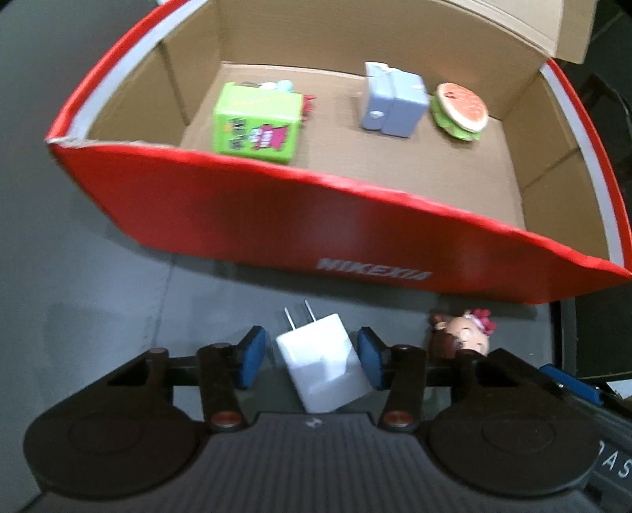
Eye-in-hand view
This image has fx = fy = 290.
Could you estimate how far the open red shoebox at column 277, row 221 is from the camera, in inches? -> About 4.3 in.
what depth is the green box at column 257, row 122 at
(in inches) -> Maybe 6.3 in.
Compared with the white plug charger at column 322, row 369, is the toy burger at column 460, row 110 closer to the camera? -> no
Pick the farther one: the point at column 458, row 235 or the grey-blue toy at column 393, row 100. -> The grey-blue toy at column 393, row 100 is the farther one.
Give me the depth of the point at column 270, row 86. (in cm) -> Approximately 20.1 cm.
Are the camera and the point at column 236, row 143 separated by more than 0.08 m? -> yes
